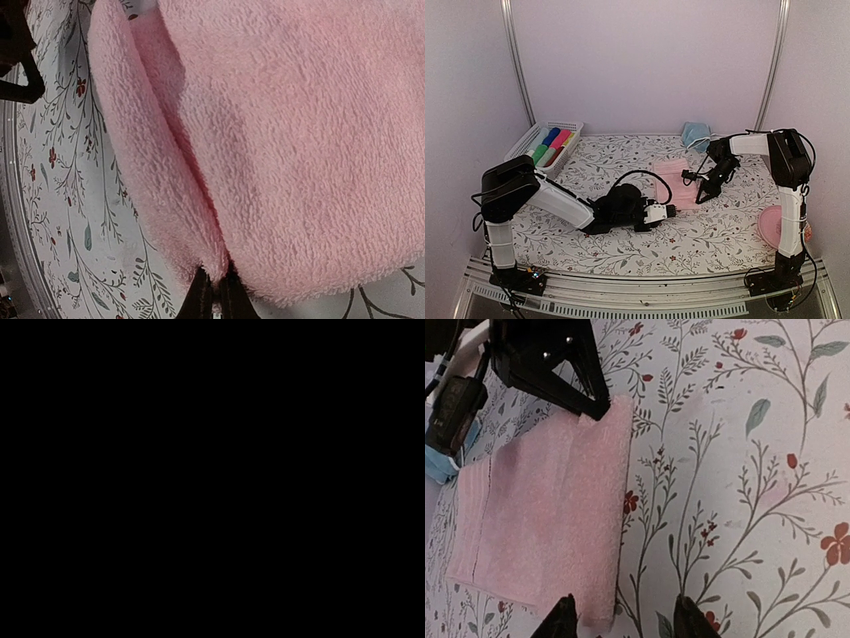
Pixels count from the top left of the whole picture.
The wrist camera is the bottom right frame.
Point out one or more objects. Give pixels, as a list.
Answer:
- narrow band [602,497]

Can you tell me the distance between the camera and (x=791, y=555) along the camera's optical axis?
0.110m

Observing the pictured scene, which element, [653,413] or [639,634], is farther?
[653,413]

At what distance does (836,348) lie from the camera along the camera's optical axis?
0.411ft

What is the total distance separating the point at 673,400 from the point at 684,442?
38mm

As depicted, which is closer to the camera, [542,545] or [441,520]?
[542,545]

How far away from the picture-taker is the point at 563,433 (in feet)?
0.668

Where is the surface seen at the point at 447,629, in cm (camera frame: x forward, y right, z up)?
(25.9, -23.8, -19.7)

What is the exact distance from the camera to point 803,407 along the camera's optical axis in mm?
130

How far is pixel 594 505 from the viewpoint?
16.0 cm

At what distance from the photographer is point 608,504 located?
0.536 feet

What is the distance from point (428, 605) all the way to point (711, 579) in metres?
0.441

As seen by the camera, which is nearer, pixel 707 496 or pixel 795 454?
pixel 795 454

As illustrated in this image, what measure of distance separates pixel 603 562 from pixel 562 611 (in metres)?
0.067

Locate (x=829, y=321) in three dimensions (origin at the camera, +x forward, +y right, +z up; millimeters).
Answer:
(132, 129, 102)

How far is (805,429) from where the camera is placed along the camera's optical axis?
125 mm

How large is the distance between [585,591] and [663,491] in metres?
0.073

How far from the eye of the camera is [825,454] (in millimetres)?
116
